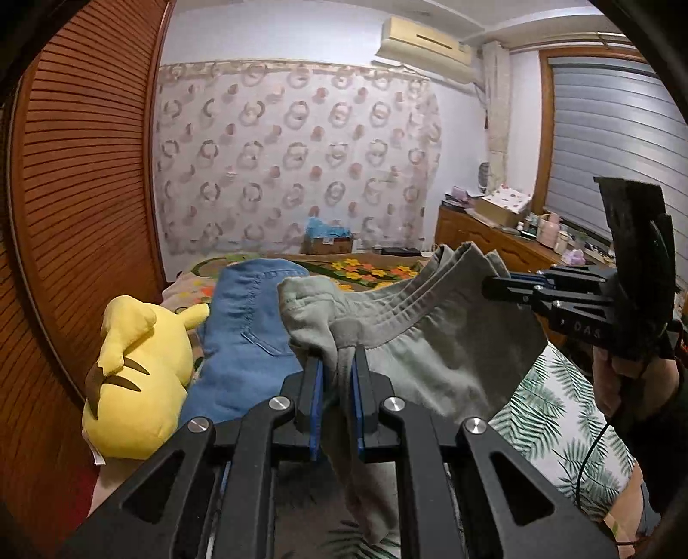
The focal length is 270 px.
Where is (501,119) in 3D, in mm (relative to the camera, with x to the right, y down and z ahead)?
(1404, -1470, 1620)

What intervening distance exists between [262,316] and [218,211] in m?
1.857

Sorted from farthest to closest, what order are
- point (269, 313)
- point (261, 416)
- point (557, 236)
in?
point (557, 236)
point (269, 313)
point (261, 416)

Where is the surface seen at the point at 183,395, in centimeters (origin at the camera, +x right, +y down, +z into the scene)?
(-32.2, 22.0, 46.1)

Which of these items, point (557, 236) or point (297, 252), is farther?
point (297, 252)

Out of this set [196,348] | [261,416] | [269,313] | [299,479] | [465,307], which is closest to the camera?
[261,416]

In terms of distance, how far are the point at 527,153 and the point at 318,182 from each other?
1.786 meters

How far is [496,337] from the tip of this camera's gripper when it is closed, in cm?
12.3

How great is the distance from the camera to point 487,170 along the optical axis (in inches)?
77.42

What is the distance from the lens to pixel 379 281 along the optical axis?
1.229 metres

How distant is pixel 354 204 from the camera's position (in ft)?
6.807

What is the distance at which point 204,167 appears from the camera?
1.632m

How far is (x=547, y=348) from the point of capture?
44.0 cm

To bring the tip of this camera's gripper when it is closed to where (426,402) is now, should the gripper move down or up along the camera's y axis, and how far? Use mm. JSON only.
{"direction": "down", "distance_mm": 31}

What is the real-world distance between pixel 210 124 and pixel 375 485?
6.924 feet

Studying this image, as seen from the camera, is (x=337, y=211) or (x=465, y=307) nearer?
(x=465, y=307)

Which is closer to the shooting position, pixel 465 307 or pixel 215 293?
pixel 465 307

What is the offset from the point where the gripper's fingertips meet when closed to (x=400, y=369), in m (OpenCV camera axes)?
(0.036, 0.010, 0.013)

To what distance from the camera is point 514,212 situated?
63.68 inches

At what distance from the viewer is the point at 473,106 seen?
1812 mm

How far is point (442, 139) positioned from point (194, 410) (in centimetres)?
248.4

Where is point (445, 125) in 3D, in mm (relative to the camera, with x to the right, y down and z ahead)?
(948, -1449, 1882)

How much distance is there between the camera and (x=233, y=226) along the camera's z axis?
6.287ft

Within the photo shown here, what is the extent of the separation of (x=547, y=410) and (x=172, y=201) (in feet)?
7.523

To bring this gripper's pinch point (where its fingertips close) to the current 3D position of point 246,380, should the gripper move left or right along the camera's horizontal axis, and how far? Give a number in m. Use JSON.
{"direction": "left", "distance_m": 0.081}

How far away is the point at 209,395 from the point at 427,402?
0.589ft

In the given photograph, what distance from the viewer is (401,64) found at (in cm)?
154.7
